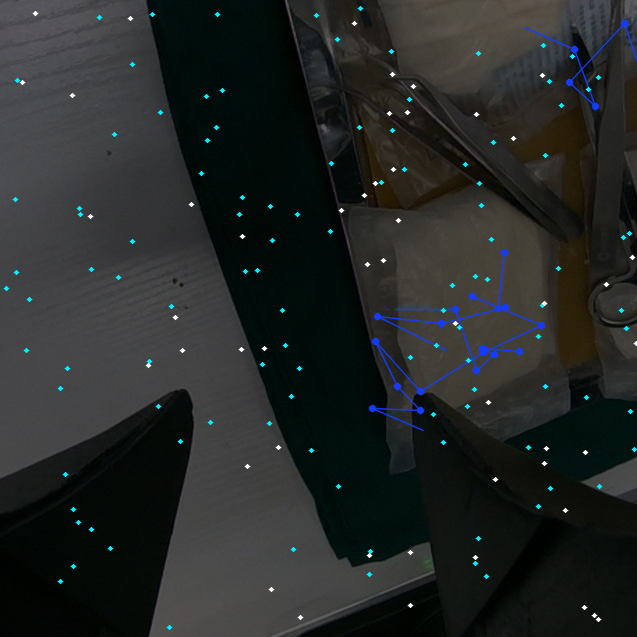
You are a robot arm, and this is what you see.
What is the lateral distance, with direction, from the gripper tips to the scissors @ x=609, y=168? Right by 11.9 cm.
